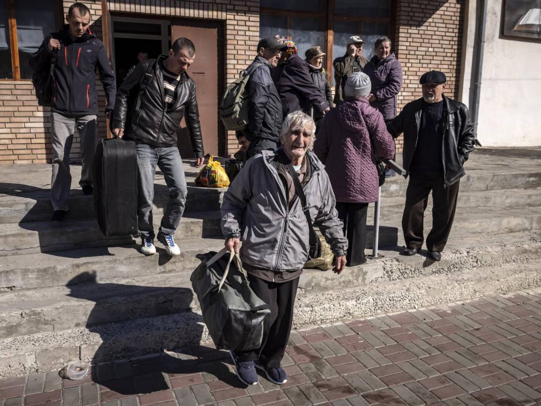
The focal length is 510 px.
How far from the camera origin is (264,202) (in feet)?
11.1

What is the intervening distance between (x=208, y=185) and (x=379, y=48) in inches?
107

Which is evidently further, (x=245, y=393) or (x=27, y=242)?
(x=27, y=242)

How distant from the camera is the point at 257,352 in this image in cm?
357

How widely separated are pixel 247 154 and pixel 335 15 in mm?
5399

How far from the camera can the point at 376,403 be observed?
11.3ft

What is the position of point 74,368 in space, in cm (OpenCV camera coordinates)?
(-140, 119, 367)

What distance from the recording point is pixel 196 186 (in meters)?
6.11

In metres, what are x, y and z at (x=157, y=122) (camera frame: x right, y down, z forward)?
(-1.01, -0.72, 4.59)

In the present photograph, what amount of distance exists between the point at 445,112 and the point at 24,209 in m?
4.21

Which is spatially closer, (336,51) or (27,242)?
(27,242)

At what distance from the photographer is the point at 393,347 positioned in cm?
420

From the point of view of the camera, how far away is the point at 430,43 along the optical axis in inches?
395

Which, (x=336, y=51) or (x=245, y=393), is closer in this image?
(x=245, y=393)

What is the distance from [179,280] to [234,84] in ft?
6.36

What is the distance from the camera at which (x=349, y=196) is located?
4.60 metres

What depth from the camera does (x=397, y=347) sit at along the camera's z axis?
4.20m

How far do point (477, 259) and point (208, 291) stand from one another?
344cm

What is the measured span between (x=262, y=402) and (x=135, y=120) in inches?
103

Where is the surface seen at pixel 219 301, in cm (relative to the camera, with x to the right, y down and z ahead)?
(-32, 62, 323)

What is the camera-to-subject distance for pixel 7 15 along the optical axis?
739cm

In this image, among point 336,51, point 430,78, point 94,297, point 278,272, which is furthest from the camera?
point 336,51

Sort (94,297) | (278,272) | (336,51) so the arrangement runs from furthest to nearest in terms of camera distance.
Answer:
(336,51) > (94,297) > (278,272)
